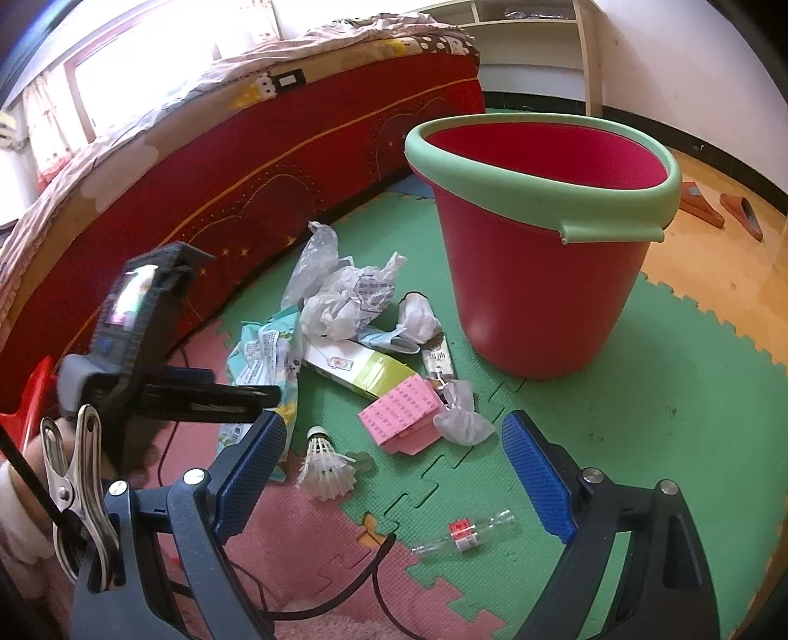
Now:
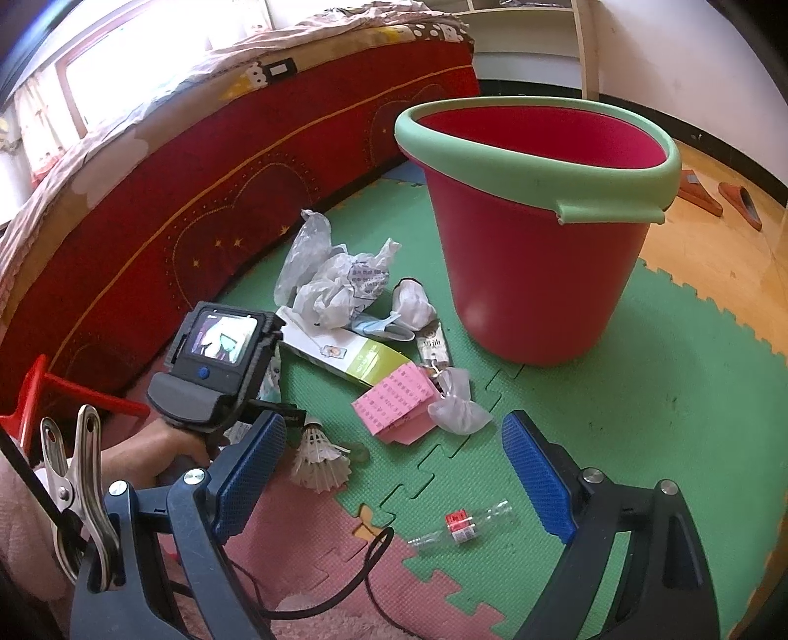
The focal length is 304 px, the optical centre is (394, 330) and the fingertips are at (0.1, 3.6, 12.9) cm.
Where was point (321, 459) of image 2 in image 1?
[327, 468]
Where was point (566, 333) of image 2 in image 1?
[567, 347]
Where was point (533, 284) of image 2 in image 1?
[536, 300]
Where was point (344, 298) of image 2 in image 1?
[351, 311]
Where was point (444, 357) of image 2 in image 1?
[449, 369]
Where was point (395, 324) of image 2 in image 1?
[401, 337]
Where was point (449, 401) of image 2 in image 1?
[453, 413]
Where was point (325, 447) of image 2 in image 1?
[331, 457]
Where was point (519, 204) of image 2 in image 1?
[523, 223]
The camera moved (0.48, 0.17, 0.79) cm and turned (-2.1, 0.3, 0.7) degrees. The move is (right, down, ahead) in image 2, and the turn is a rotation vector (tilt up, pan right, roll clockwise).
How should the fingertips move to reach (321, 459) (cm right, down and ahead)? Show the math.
Match in image 1: (327, 468)
Lens distortion: small
With the camera's turn undone = (327, 468) rotated by (2.1, -0.3, -0.7) degrees = (328, 456)
Parallax in x = 328 - 321 = 7 px, too small to triangulate
Estimated depth ≈ 27.0 cm
Right of the camera ≈ -7.1 cm
Down from the camera ≈ 12.5 cm
Offset = (right, down, depth) - fingertips = (-7.1, 12.5, 27.0) - (0.1, 3.6, 12.9) = (-7.2, 8.9, 14.1) cm
Between the fingers? no
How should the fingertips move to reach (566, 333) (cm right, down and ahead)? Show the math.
Match in image 1: (567, 347)
Lens distortion: too large to triangulate
Estimated depth ≈ 26.0 cm
Right of the camera ≈ 16.5 cm
Down from the camera ≈ 0.3 cm
Offset = (right, down, depth) - fingertips = (16.5, 0.3, 26.0) - (0.1, 3.6, 12.9) = (16.4, -3.3, 13.1) cm
Between the fingers? no
